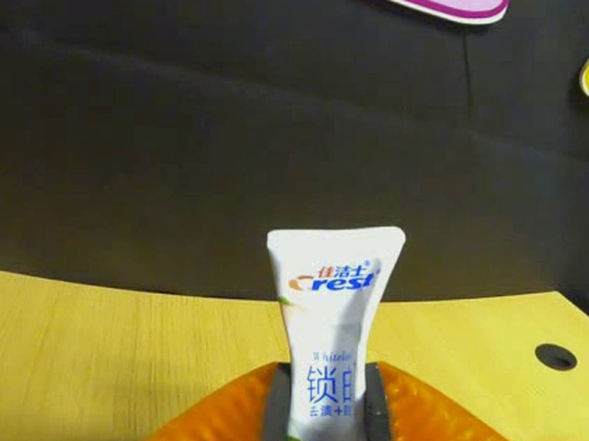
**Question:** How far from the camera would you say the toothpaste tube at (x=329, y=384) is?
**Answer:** 0.129 m.

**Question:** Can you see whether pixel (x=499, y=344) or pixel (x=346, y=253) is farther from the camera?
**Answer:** Pixel (x=499, y=344) is further away.

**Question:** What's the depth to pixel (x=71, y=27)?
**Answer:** Its depth is about 0.232 m.

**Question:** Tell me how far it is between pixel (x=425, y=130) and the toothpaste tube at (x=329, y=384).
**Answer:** Looks like 0.259 m.

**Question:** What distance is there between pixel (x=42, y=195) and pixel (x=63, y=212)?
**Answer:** Around 0.024 m.

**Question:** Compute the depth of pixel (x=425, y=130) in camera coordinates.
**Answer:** The camera is 0.329 m from pixel (x=425, y=130).

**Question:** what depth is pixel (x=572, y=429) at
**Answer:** 0.317 m from the camera.

